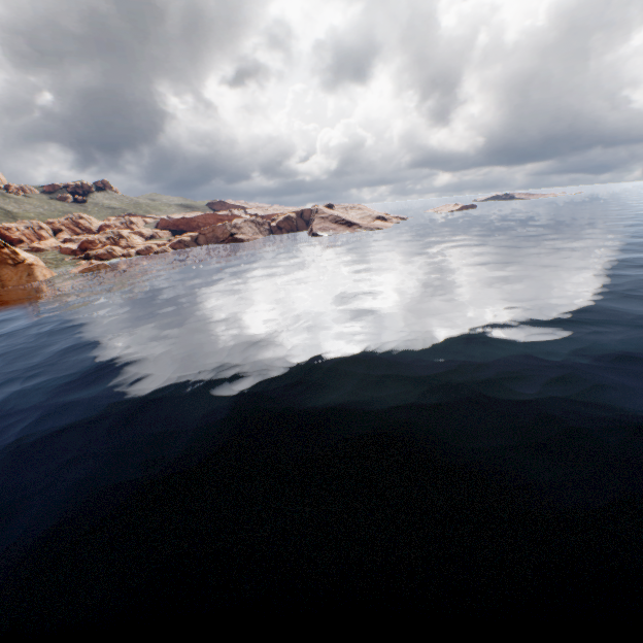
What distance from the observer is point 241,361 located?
2946 cm

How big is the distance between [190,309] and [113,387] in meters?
20.8

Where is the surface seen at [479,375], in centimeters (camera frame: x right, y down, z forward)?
(1130, 387, 2345)

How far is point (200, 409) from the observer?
2290 cm

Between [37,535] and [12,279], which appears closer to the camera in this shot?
[37,535]

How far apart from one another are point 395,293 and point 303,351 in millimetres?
19857

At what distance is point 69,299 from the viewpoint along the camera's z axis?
60716 mm

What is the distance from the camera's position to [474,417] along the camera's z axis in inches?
760

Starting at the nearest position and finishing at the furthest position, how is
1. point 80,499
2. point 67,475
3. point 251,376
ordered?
point 80,499, point 67,475, point 251,376

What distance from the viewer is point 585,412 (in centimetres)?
1868

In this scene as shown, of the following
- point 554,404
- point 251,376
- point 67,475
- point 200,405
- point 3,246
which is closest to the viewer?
point 67,475

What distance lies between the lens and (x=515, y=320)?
31924 millimetres

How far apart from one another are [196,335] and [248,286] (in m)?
21.0

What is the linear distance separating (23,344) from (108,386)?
856 inches

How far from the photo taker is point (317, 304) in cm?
4304

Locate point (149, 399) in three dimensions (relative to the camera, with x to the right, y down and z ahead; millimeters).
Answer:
(-12884, 5841, 24850)

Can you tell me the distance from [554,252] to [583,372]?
45708 millimetres

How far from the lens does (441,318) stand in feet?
112

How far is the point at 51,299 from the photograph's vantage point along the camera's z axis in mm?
62321

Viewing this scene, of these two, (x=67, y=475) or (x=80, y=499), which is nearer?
(x=80, y=499)

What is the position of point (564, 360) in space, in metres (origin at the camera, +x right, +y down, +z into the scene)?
(17.94, 2.86, 24.22)

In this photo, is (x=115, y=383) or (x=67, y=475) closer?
(x=67, y=475)

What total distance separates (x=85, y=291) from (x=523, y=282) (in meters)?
77.7
